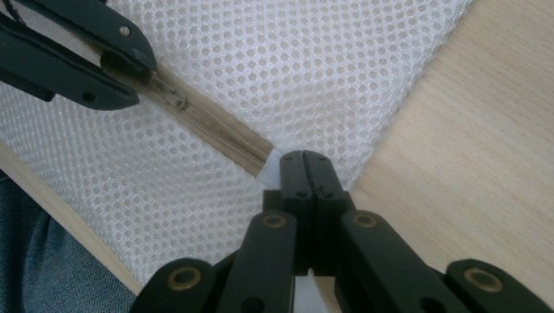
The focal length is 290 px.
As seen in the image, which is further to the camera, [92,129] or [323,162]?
[92,129]

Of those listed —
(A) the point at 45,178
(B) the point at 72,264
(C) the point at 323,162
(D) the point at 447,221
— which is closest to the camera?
(C) the point at 323,162

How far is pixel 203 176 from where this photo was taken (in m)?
0.111

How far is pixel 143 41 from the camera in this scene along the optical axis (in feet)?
0.270

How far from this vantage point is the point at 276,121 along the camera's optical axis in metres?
0.111

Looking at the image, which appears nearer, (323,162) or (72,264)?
(323,162)

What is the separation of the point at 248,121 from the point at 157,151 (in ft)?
0.126

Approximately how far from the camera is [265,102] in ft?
0.366

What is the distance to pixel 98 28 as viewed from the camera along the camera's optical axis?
0.075 metres

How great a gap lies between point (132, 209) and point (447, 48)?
13.9 centimetres

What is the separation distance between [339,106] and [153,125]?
0.074 metres

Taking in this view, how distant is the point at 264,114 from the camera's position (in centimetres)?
11.1

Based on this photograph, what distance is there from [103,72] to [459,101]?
4.95 inches

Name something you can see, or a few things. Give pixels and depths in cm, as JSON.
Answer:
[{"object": "tan zipper", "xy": [216, 131], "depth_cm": 11.3}]

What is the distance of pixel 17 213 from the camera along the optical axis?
0.189m

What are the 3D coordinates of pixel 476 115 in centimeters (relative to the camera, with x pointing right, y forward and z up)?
(7.5, 10.6, 1.5)

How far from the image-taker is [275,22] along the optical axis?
0.113m

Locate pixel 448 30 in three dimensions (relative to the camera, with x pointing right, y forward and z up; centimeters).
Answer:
(6.4, 10.4, 4.6)
